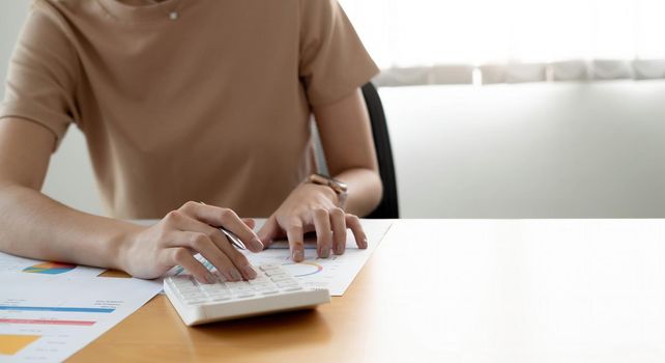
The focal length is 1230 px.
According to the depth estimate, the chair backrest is 1.98 metres from the camera.
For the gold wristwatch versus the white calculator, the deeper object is the gold wristwatch.
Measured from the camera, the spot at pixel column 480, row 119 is 2.70 metres away.
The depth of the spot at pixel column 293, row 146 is 1.87 metres.
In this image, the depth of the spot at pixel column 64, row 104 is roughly 1.82 metres.
